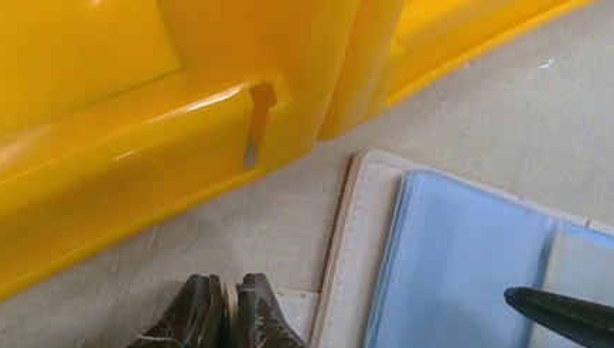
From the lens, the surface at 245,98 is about 10.7 cm away.
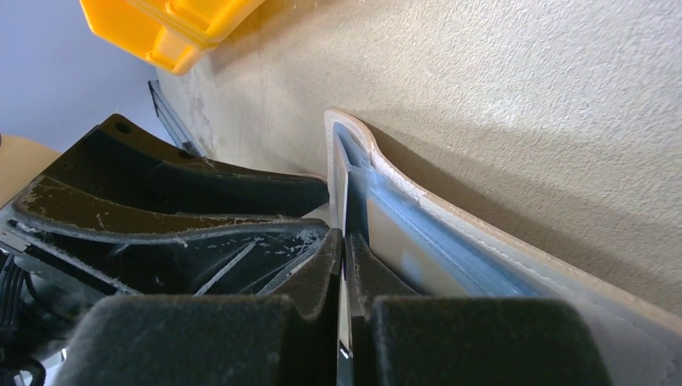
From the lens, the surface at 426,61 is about 11.7 cm away.
